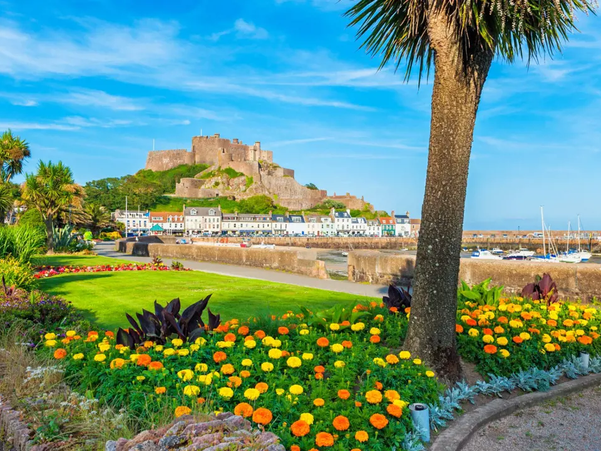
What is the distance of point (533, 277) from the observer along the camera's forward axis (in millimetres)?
9572

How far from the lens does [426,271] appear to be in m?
4.54

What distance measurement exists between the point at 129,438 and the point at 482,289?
5536 mm

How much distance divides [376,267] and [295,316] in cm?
709

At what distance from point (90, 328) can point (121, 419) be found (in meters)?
3.44

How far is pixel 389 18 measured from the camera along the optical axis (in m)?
5.27

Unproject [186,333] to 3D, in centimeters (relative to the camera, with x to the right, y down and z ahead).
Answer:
(-117, 112, 502)

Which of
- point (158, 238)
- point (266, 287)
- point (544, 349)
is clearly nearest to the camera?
point (544, 349)

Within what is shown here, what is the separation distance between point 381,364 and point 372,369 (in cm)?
16

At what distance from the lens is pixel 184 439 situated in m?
2.54

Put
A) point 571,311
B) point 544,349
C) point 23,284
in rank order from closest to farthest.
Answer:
point 544,349 → point 571,311 → point 23,284

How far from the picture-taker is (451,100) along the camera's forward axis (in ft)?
14.7

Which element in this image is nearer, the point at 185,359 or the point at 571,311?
the point at 185,359

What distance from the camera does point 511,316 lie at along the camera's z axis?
238 inches

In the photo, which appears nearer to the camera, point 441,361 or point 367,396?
point 367,396

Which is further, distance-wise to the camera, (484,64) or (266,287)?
(266,287)

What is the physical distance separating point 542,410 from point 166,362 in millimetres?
3381

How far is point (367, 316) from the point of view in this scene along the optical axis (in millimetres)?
6001

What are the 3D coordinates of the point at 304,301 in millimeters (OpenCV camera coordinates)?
(92, 1495, 9353)

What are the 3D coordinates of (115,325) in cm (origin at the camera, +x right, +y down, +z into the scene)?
(-266, 145, 710)

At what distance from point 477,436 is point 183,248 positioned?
69.2ft

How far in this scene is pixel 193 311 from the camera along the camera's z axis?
17.1 feet

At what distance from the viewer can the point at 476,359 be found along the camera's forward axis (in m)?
4.97
